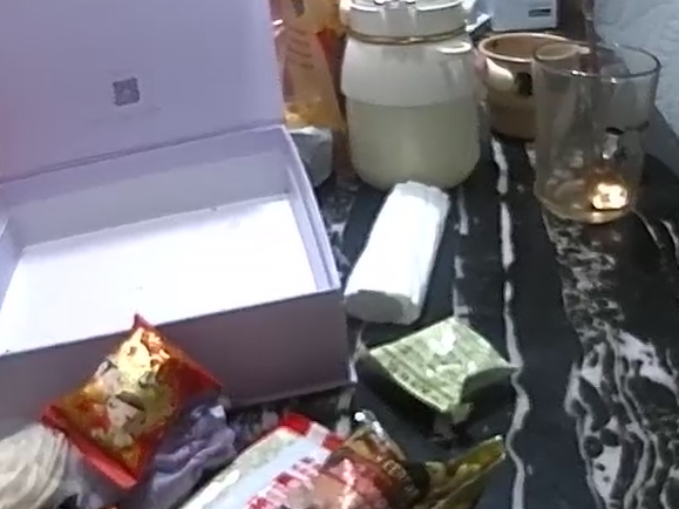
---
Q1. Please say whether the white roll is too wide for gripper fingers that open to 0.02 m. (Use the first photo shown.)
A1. yes

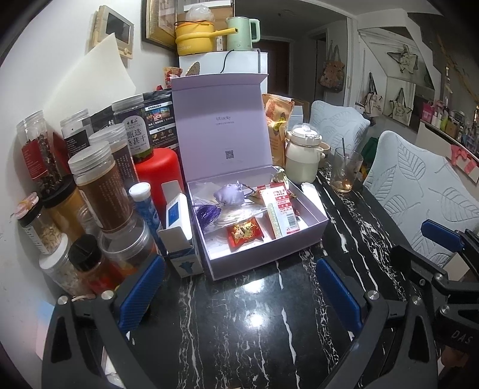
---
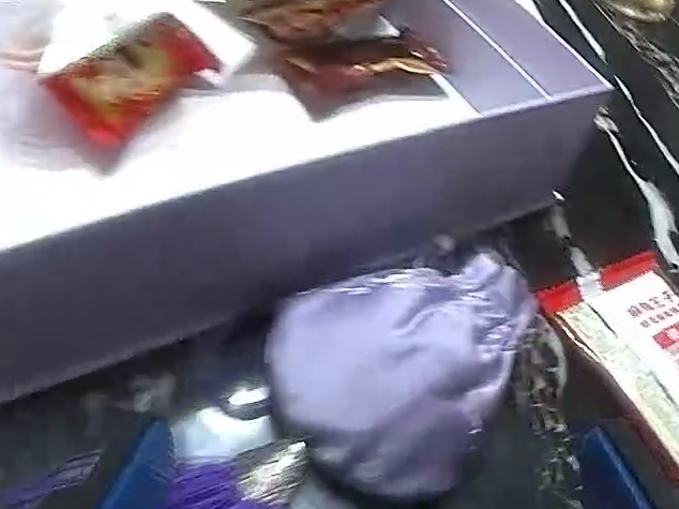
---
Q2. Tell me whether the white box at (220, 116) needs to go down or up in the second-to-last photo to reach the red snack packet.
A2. down

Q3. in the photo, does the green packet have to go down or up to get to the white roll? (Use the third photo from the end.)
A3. up

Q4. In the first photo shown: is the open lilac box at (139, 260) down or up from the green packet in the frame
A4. up

